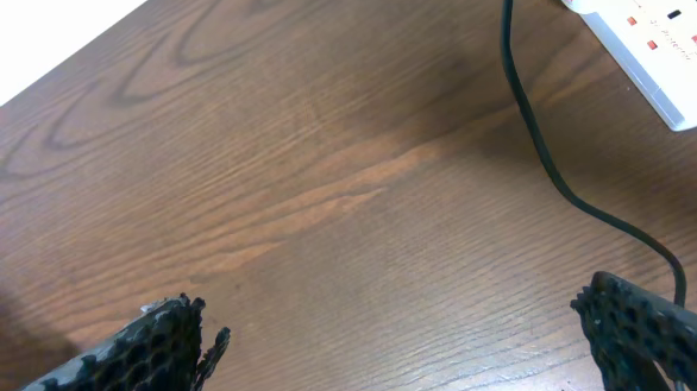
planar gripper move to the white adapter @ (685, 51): right 20 cm and up 4 cm
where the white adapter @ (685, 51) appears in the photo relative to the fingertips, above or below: above
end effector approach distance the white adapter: 19 cm
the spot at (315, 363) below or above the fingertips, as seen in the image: below
